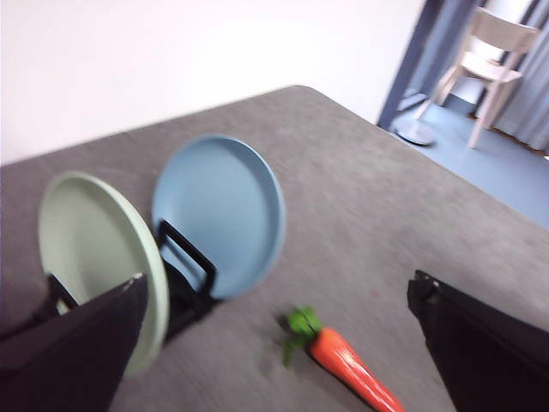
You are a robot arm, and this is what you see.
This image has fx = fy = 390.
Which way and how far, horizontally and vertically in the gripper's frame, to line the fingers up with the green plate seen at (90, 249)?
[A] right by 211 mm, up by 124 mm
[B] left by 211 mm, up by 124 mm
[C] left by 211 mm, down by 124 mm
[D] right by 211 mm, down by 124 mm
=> C
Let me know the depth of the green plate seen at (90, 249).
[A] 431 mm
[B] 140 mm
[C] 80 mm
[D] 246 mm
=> A
